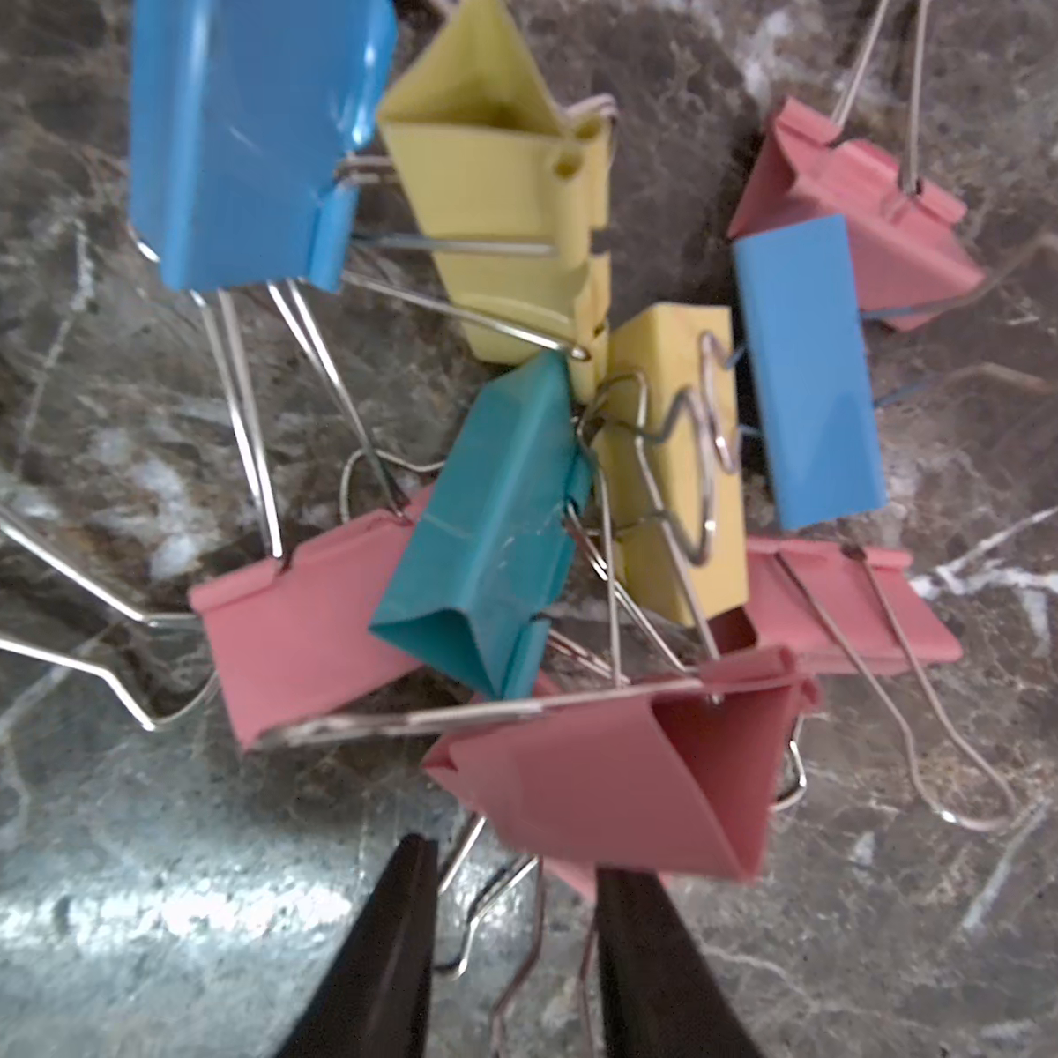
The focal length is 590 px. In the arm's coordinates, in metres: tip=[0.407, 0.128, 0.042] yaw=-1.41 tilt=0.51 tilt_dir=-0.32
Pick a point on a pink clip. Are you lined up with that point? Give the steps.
Pink clip: pixel (614, 779)
Spot straight below the gripper: (478, 792)
Gap right in the image: about 0.003 m
Gap up in the image: about 0.026 m
Image right, in the arm's axes = (cos(yaw), sin(yaw)) = (cos(-1.41), sin(-1.41)) = (0.160, -0.987)
Image up, in the arm's axes = (-sin(yaw), cos(yaw)) = (0.987, 0.160)
Move = gap right * image right + gap up * image up = 0.003 * (0.160, -0.987) + 0.026 * (0.987, 0.160) = (0.026, 0.001) m
New position = tip + move = (0.407, 0.128) + (0.026, 0.001) = (0.433, 0.129) m
Length of the move = sqrt(0.026^2 + 0.001^2) = 0.026 m
Lined up (within 0.02 m)? 0.026 >= 0.02, so no
